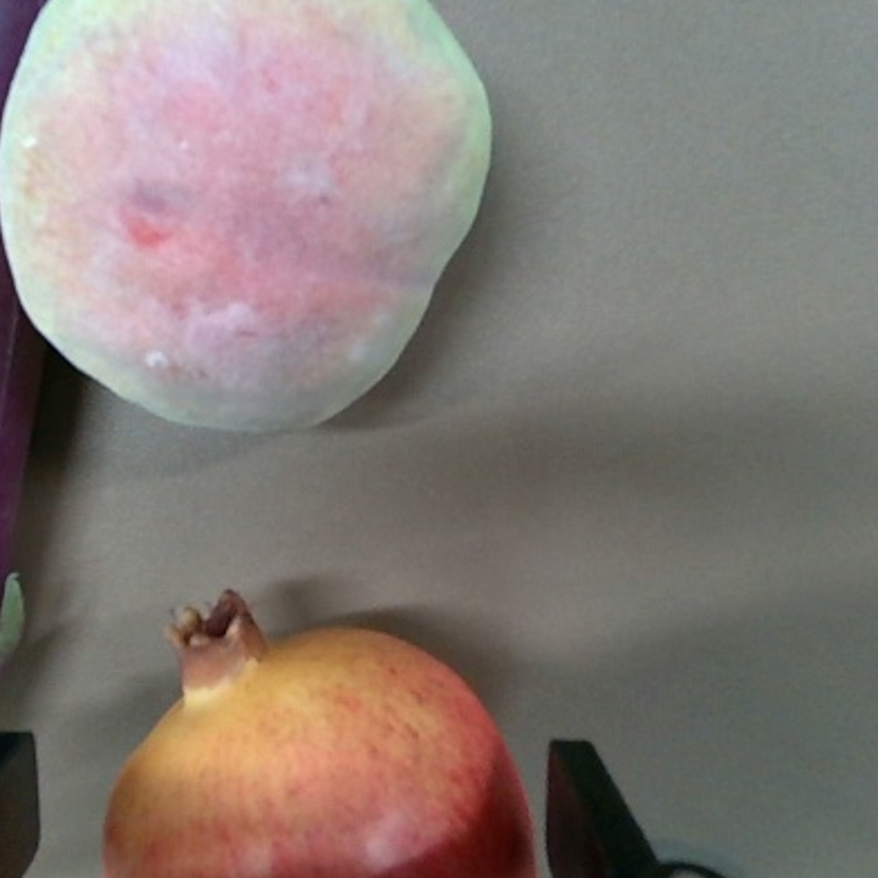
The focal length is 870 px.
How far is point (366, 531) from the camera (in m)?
0.184
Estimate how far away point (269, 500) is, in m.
0.185
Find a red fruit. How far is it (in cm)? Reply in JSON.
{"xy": [319, 796], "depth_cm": 12.8}
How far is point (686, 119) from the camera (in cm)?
16.8
